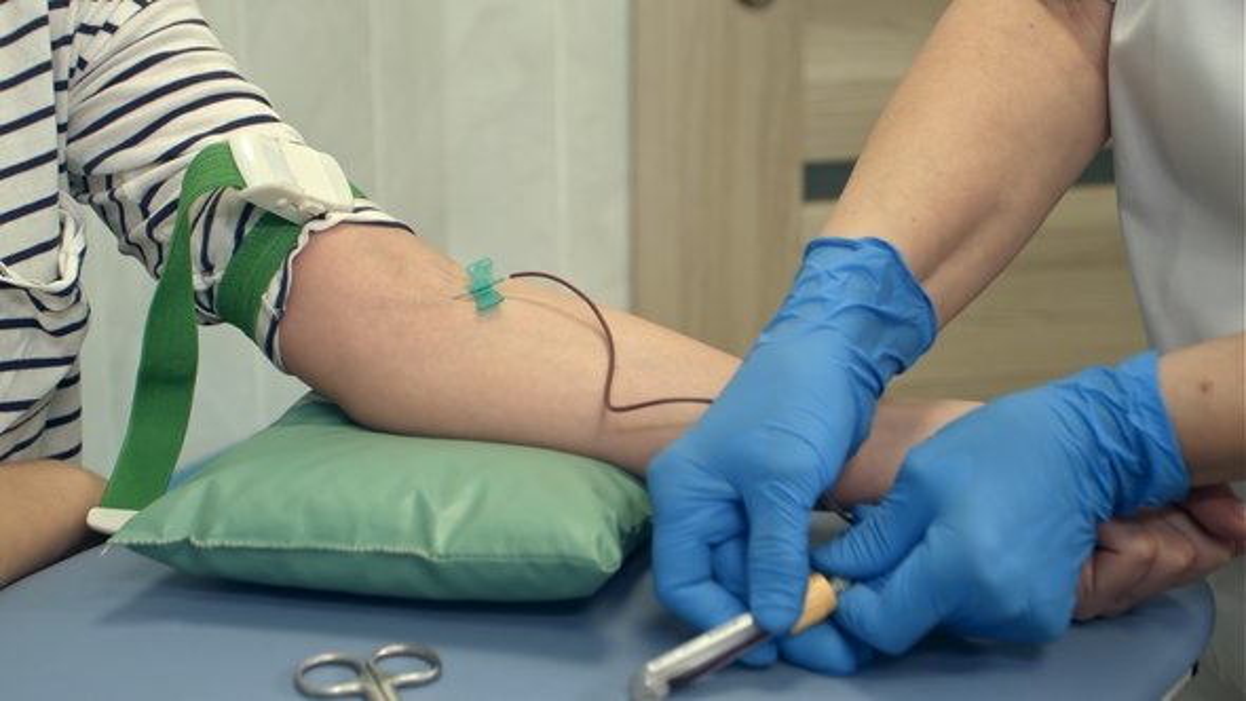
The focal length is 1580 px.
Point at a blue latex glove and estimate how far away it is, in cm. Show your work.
Position in the image: (784, 438)
Edges: (691, 619), (885, 243)
Span in the image = sqrt((885 - 691)^2 + (619 - 243)^2) = 423 px
Real span: about 16.2 cm
Depth = focal length * real span / span in the image = 1580 * 16.2 / 423 = 60.5 cm
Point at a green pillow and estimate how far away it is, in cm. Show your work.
Position in the image: (395, 514)
Edges: (138, 514), (649, 522)
Span in the image = sqrt((649 - 138)^2 + (522 - 514)^2) = 511 px
Real span: about 19.8 cm
Depth = focal length * real span / span in the image = 1580 * 19.8 / 511 = 61.2 cm
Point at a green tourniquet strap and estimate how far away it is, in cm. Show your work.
Position in the image: (182, 330)
Edges: (123, 507), (233, 157)
Span in the image = sqrt((233 - 123)^2 + (507 - 157)^2) = 367 px
Real span: about 16.3 cm
Depth = focal length * real span / span in the image = 1580 * 16.3 / 367 = 70.2 cm
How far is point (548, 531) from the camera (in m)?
0.591
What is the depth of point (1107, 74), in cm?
71.1
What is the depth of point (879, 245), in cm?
65.2
